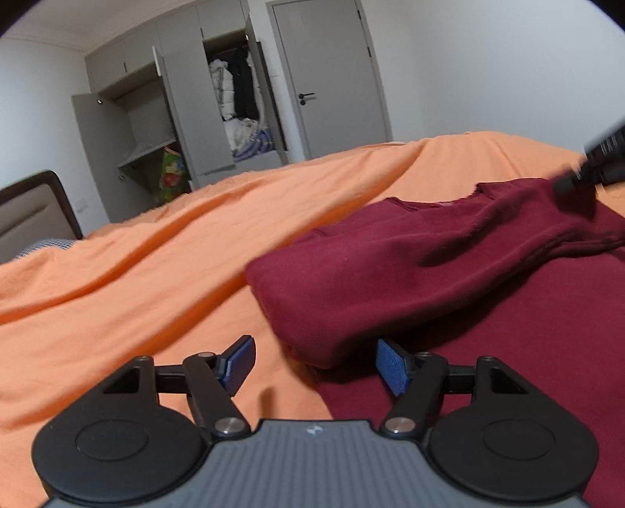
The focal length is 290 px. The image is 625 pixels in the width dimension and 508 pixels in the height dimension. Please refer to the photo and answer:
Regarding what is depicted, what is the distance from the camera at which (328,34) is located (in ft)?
6.796

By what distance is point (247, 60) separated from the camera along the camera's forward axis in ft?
7.228

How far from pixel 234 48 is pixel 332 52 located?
0.974m

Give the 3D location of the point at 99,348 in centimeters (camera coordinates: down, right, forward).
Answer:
(7.6, -19.3, 19.6)

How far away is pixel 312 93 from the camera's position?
2.347m

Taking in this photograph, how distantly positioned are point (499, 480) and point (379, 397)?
0.103 metres

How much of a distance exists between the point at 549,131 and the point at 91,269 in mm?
2049

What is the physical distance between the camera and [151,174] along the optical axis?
292.7 centimetres

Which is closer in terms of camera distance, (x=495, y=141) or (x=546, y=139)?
(x=495, y=141)

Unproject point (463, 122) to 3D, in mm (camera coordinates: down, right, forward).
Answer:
(-1137, 1188, 1938)

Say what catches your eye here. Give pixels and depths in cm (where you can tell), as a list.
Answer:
- orange bedcover (136, 293): 28.7 cm
- shut door (332, 73): 227.0 cm
- open grey wardrobe (218, 116): 229.9 cm
- dark headboard (35, 211)

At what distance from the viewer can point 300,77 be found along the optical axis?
2.262 m

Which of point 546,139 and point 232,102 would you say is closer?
point 546,139

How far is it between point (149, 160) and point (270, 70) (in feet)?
5.717

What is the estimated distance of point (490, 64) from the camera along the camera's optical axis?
4.423 feet

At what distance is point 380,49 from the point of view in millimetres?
2168

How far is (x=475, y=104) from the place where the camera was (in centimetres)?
170.1

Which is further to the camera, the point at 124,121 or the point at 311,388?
the point at 124,121
